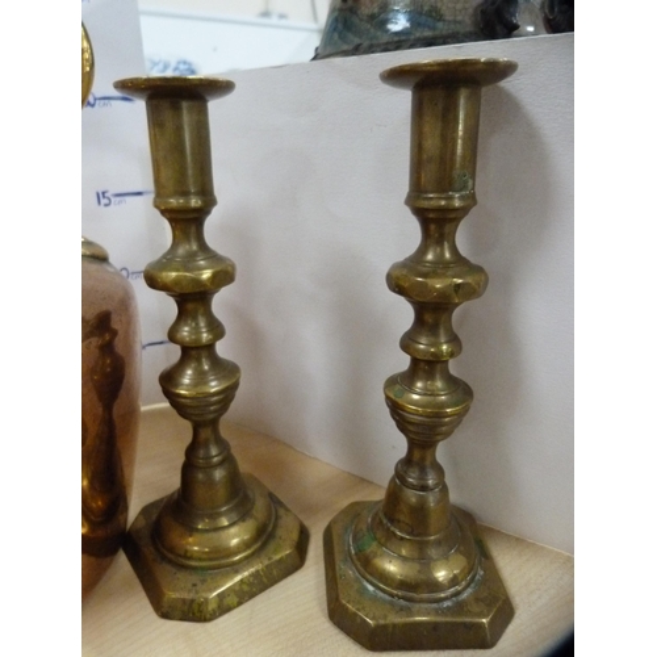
**Question:** What would a ruler say the brass candlestick at pixel (414, 522) is, lengthwise? No need to be exact.
**Answer:** 8 in

**Question:** how long is the brass ornament at pixel (201, 388)
No need to be exact.
**Answer:** 8 in

